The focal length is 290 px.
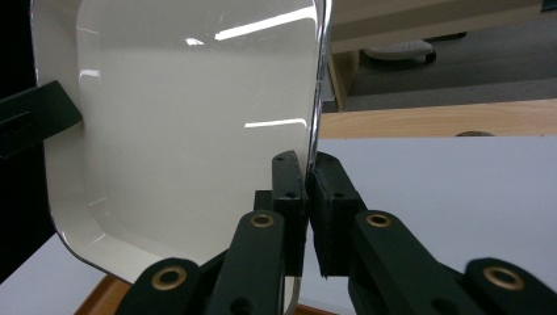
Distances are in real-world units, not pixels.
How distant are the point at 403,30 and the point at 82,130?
1.31m

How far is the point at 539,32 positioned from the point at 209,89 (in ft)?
6.88

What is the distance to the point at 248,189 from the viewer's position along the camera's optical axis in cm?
13.6

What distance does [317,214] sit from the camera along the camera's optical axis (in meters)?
0.09

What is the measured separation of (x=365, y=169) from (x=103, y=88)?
10.53 inches

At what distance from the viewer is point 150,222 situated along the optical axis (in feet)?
0.54

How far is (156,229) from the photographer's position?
0.16 meters

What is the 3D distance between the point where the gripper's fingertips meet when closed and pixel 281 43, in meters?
0.06

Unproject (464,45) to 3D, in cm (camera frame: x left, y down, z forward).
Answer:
(-109.8, -66.3, 165.7)

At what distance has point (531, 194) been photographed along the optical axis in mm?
243

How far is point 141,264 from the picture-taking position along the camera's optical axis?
0.16 metres

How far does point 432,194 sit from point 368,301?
24.7cm

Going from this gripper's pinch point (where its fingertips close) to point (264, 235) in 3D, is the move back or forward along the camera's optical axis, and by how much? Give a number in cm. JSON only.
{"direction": "back", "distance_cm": 4.9}

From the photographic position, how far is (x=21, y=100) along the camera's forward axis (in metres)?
0.14

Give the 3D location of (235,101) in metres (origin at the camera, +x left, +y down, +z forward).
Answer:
(0.020, -0.028, 0.140)

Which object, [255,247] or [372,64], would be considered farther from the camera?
[372,64]

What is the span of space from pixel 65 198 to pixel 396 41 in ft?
4.43

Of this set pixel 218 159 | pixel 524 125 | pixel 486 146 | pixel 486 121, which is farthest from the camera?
pixel 486 121

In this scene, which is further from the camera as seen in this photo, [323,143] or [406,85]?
[406,85]

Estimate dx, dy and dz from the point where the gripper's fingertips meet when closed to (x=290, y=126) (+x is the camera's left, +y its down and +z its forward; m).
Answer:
(0.003, -0.022, 0.013)

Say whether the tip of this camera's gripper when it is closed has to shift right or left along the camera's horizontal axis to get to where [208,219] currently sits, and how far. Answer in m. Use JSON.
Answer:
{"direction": "left", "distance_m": 0.045}

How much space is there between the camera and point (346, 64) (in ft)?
5.28

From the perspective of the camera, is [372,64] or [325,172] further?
[372,64]

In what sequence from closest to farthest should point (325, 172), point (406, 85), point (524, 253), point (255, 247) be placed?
point (255, 247) < point (325, 172) < point (524, 253) < point (406, 85)

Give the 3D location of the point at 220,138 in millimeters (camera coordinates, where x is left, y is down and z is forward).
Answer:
(29, -10, 144)

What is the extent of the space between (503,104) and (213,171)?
399 millimetres

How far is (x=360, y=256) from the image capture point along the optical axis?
0.227 ft
